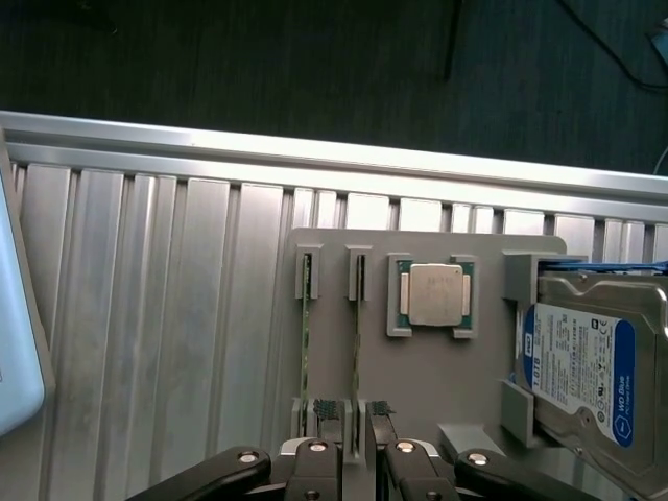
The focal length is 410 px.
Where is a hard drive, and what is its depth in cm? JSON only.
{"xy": [592, 360], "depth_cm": 21.2}
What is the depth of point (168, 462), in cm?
30.1
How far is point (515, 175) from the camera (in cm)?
31.3
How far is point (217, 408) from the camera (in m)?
0.303
